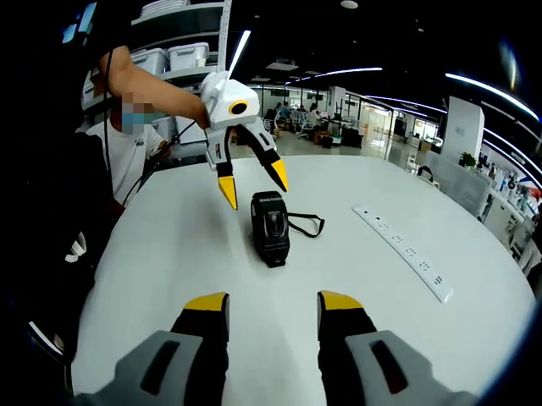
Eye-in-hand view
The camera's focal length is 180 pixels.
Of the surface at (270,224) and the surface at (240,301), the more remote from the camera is the surface at (270,224).
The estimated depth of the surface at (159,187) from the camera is 476 millimeters.
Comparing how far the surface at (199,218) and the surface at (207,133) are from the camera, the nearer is the surface at (207,133).
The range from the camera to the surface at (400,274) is 225 millimeters.
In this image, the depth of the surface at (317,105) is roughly 5075 millimeters.
